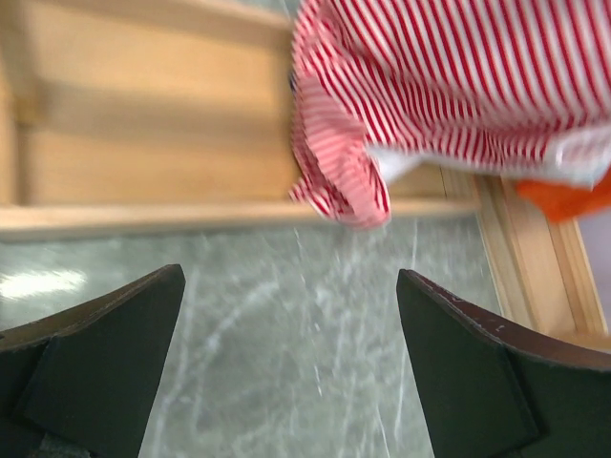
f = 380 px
Query: Where along the depth axis is point (66, 385), counting from the camera, in m?
Result: 0.077m
Query: Of point (488, 314) and point (55, 69), which has the smaller depth?
Result: point (488, 314)
Query: Let me check the distance from point (66, 385) to point (393, 354). [m]
Result: 0.452m
Query: Determine the distance from point (459, 431) to point (381, 37). [m]
Result: 0.339m
Query: Q: distance between point (417, 406) and point (55, 69), in m?
Result: 0.549m
